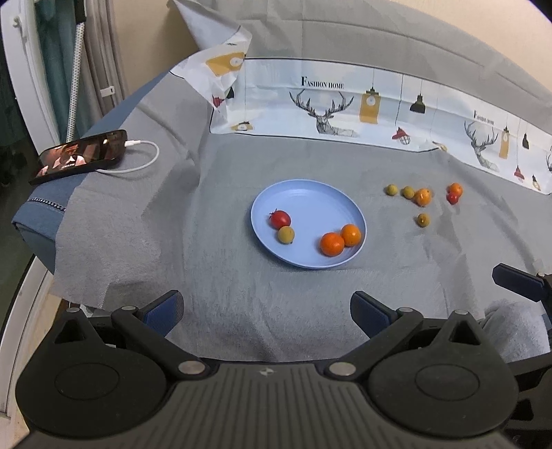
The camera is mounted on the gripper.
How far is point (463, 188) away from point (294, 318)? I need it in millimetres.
Measured in 3D, the distance from point (463, 188) to point (294, 318) is 571 millimetres.
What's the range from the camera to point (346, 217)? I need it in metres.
Seen from the camera, point (346, 217) lies at a depth of 0.442 metres.
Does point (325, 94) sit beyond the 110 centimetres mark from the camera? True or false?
false
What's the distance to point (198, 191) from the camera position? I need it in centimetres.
The distance between the lens and point (198, 191) is 47.6 centimetres.
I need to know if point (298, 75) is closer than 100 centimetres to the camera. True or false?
true
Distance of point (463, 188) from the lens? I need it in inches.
The estimated depth of point (463, 188) from the camera is 21.1 inches.
